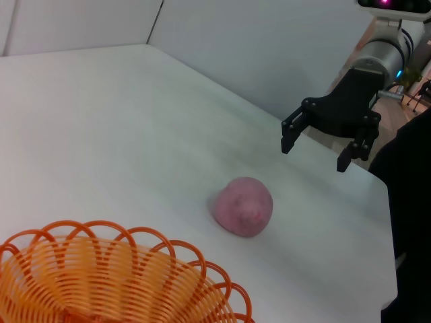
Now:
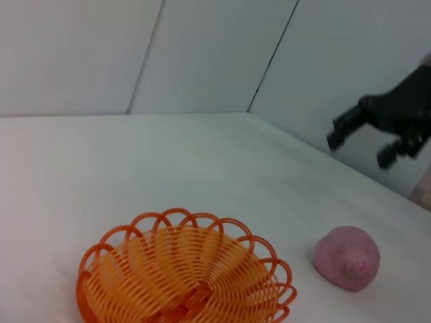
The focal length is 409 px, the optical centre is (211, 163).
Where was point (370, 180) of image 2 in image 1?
[267, 115]
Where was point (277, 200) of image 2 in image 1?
[178, 148]
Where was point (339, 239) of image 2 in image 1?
[236, 192]
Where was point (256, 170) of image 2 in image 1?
[157, 115]
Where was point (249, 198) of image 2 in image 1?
[150, 150]
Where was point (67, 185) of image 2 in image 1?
out of view
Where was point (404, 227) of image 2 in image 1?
[296, 163]
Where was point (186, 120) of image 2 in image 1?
[76, 58]
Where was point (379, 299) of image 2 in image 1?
[271, 241]
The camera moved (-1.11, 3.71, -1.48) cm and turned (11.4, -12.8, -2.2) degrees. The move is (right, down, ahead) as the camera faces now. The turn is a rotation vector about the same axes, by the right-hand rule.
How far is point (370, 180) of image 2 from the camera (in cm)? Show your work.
Same point in image 1: (267, 115)
Lens distortion: small
With the camera's turn undone = (267, 115) rotated by (-11.4, 12.8, 2.2) degrees = (365, 201)
Disparity in y = 201 - 180 = 21 px
Pixels from centre = 201 - 163 = 38 px
Depth = (focal length · move down - pixels from centre · move ahead) / disparity = (409 · 3.71 - 38 · (-1.48)) / 21 = (1517.39 - (-56.24)) / 21 = 1573.63 / 21 = 74.9 cm
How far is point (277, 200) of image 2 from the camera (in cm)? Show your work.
Same point in image 1: (178, 148)
Lens distortion: small
With the camera's turn undone = (178, 148) rotated by (-11.4, 12.8, 2.2) degrees = (269, 231)
Disparity in y = 231 - 200 = 31 px
Pixels from centre = 231 - 163 = 68 px
Depth = (focal length · move down - pixels from centre · move ahead) / disparity = (409 · 3.71 - 68 · (-1.48)) / 31 = (1517.39 - (-100.64)) / 31 = 1618.03 / 31 = 52.2 cm
